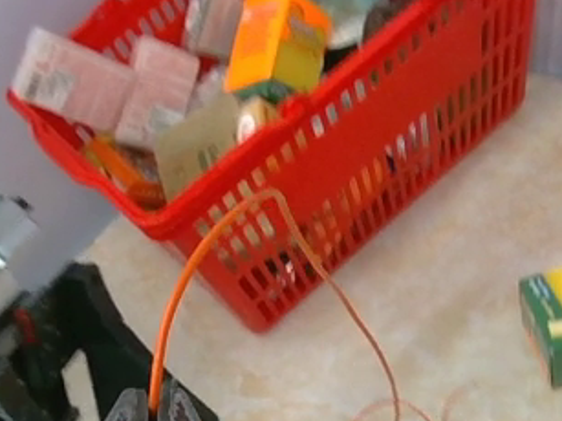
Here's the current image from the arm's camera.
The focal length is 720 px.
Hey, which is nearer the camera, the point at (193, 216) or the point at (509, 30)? point at (193, 216)
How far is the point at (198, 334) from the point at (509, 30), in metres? 0.417
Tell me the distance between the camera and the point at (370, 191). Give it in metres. 0.711
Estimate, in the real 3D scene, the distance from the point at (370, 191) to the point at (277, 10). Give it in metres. 0.211
